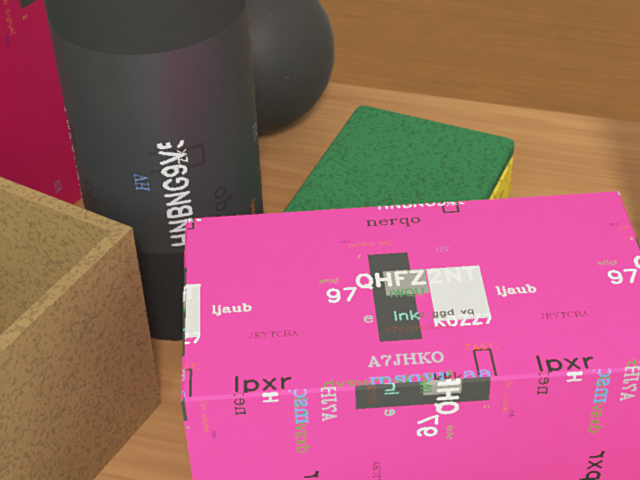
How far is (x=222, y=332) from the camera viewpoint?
337mm

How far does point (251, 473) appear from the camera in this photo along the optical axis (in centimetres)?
34.0

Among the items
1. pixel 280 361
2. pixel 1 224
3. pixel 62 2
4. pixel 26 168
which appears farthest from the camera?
pixel 26 168

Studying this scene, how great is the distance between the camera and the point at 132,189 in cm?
39.4

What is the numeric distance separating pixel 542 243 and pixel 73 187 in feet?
0.671

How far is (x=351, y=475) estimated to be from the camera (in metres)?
0.343

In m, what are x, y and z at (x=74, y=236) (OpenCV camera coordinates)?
(-0.072, -0.001, 0.376)

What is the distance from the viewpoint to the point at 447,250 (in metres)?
0.358

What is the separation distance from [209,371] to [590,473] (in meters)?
0.109

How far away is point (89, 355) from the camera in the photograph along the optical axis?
36.8 cm

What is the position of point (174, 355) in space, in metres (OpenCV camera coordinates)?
(-0.049, 0.039, 0.431)

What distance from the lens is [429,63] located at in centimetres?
190.2

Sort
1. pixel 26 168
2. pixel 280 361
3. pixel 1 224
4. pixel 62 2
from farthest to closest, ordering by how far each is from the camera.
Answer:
pixel 26 168, pixel 1 224, pixel 62 2, pixel 280 361

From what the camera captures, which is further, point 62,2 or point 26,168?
point 26,168

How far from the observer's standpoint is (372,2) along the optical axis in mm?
2039

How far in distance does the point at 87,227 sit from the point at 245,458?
0.085 metres

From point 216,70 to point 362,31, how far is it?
1626 mm

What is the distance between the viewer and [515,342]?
1.085 feet

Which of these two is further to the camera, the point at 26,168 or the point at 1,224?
the point at 26,168

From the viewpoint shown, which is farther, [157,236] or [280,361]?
[157,236]

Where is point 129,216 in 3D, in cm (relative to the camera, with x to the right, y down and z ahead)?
(-6.0, -0.7, 40.2)

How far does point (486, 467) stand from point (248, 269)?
0.084 meters

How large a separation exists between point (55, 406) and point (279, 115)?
0.176 metres
